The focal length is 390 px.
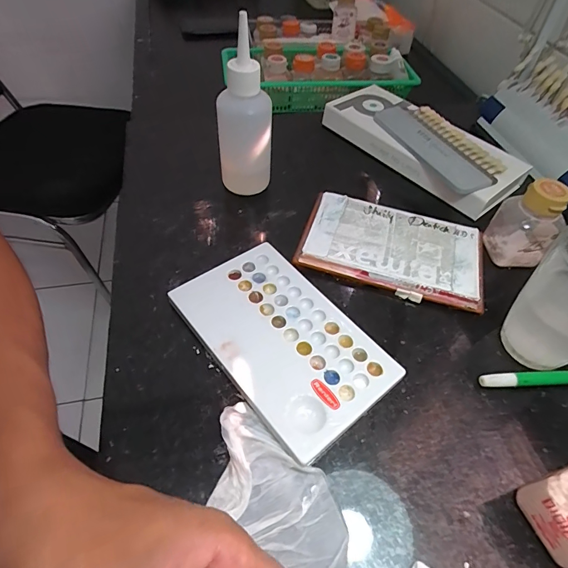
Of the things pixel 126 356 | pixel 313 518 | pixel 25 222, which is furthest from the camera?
pixel 25 222

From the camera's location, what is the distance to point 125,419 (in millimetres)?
239

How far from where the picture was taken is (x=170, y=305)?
0.294m

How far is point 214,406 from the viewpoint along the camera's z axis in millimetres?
249

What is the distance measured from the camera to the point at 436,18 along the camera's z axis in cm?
78.1

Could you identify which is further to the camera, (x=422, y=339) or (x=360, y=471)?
(x=422, y=339)

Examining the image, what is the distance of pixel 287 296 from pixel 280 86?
40.0 centimetres

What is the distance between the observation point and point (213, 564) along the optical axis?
149 millimetres

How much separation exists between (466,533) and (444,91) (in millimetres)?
917

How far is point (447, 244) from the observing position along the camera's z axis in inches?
13.14

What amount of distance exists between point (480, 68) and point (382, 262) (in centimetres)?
79.2

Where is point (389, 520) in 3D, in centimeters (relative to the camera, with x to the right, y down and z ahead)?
(5.8, 13.1, 21.5)

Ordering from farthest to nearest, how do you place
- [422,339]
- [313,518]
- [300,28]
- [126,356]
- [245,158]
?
[300,28] > [245,158] > [422,339] > [126,356] > [313,518]

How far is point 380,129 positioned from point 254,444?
0.350m

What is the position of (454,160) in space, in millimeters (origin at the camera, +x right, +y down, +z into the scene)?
(168, -123, 384)

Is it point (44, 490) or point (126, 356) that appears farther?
point (126, 356)

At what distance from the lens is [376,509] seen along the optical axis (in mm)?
218

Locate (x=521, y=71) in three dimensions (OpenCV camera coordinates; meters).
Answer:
(0.278, -0.249, 0.454)

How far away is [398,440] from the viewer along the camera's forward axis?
24.2 cm

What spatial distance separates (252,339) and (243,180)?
16.3 centimetres

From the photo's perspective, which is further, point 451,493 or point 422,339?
point 422,339

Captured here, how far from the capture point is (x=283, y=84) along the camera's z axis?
56.3 cm

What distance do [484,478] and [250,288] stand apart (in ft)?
0.639
